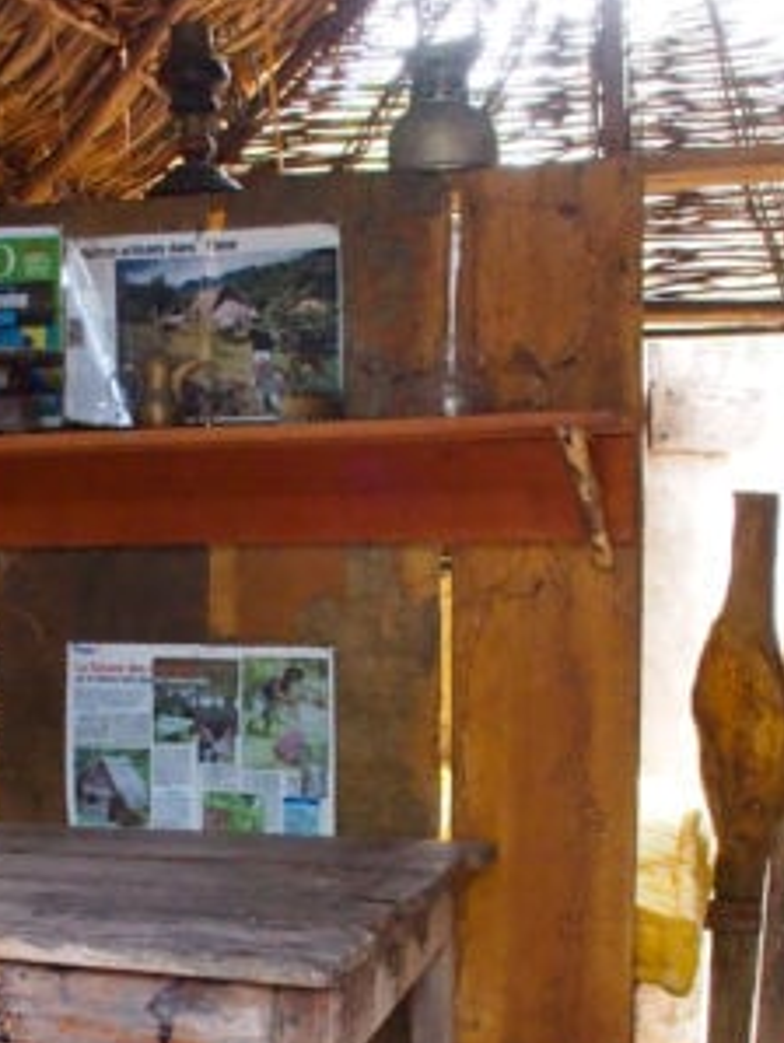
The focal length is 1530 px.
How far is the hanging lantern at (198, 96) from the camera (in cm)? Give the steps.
Endpoints: (193, 19), (193, 196)
Real size ≈ 33.5 cm
Apparent size = 196 - 19 = 177 px
Depth = focal length * real size / apparent size = 1530 * 33.5 / 177 = 289.6 cm
